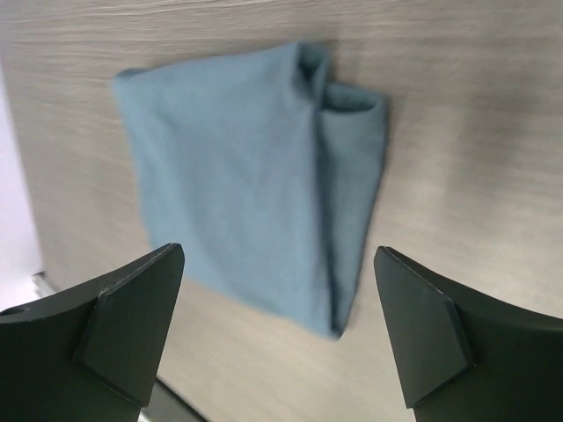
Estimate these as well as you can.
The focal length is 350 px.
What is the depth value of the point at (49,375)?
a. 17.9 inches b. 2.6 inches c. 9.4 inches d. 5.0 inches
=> b
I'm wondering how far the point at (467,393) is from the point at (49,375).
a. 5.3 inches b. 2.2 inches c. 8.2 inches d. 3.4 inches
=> d
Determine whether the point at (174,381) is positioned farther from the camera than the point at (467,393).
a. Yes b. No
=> a
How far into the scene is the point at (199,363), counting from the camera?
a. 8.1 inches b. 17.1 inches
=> b
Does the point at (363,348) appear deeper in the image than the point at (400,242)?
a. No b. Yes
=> b
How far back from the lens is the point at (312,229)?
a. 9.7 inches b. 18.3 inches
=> a
